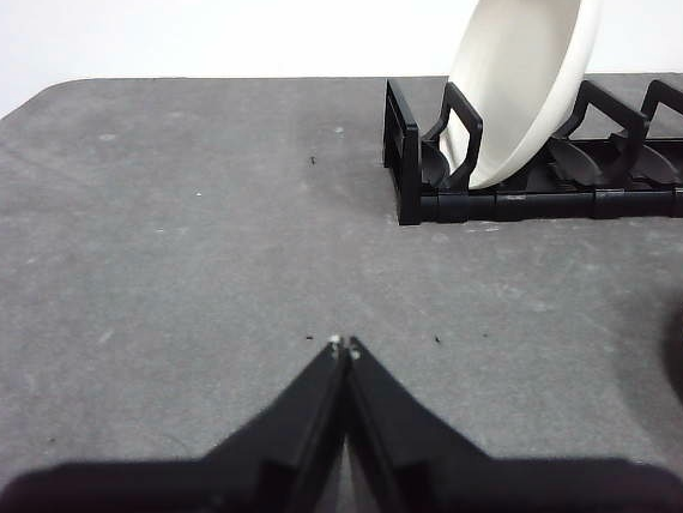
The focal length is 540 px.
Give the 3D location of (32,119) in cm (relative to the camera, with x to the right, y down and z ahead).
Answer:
(-33.1, -14.8, 58.6)

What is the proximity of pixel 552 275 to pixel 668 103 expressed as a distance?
0.719 feet

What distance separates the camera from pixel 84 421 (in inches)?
10.30

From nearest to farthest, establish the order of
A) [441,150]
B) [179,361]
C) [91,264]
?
[179,361] → [91,264] → [441,150]

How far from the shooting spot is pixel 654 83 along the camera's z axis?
46.9cm

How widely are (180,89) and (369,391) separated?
65.3cm

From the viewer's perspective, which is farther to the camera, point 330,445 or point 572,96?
point 572,96

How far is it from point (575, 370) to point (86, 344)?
0.870 ft

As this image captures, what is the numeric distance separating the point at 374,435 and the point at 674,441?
232 millimetres

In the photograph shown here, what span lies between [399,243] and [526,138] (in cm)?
11.1

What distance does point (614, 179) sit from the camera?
0.420 meters

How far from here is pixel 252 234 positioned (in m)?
0.397

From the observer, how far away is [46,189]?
1.482ft

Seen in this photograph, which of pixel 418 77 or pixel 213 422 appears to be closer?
pixel 213 422

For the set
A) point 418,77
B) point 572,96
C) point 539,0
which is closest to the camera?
point 572,96

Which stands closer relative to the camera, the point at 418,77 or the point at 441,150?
the point at 441,150

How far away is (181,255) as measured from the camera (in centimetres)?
37.4

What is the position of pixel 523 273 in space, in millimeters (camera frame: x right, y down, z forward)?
(120, 11, 361)

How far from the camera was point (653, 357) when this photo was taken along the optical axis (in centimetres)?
29.8

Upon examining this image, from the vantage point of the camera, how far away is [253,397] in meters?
0.274

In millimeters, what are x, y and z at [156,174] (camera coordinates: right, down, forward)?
(-162, -72, 477)

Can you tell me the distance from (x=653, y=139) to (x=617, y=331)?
28.4 cm

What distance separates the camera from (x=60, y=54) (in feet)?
2.262
